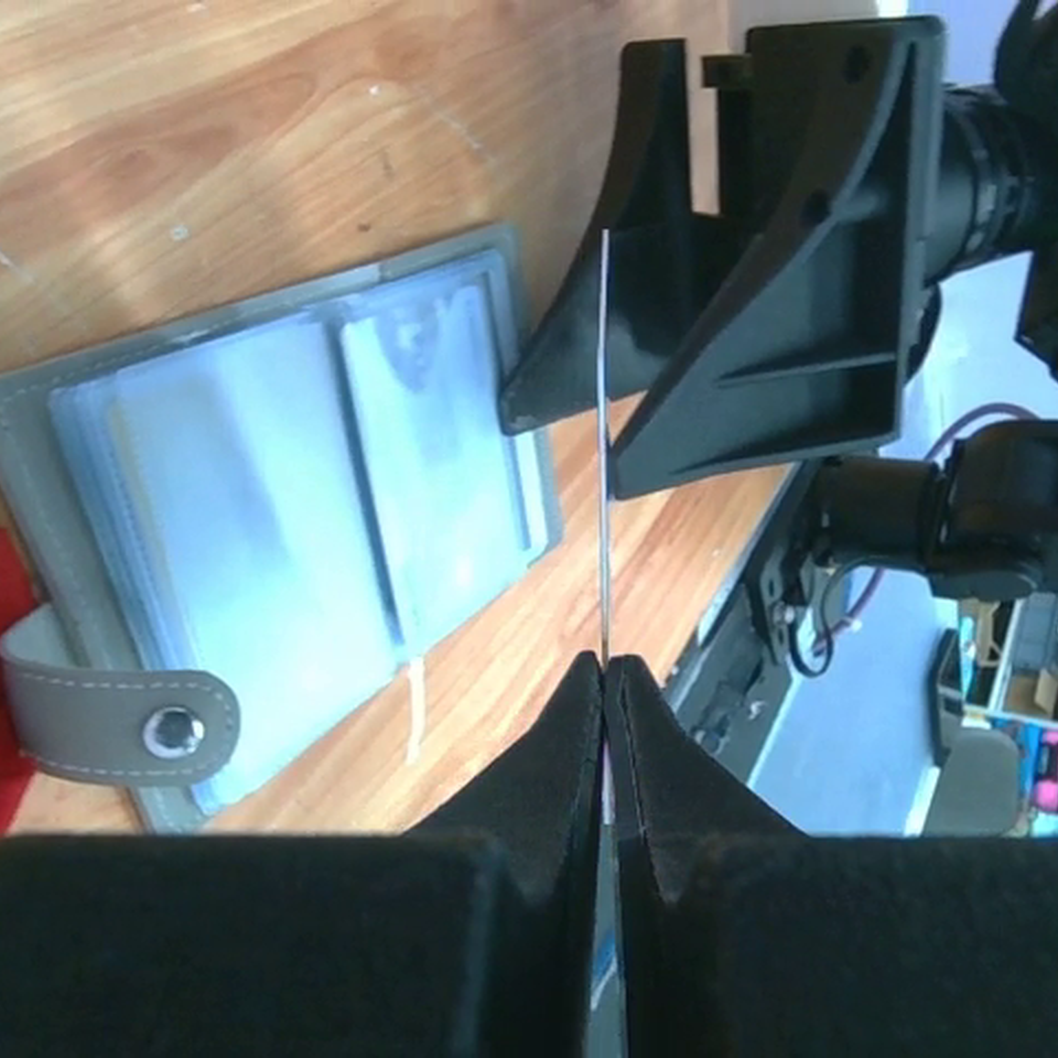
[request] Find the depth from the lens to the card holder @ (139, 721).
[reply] Its depth is about 6.4 inches.
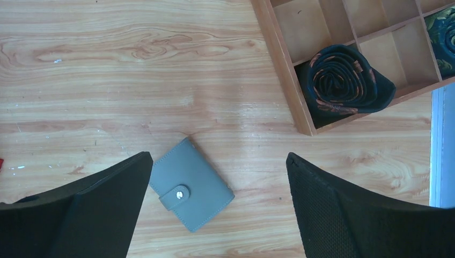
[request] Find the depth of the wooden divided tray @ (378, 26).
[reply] Its depth is about 12.5 inches.
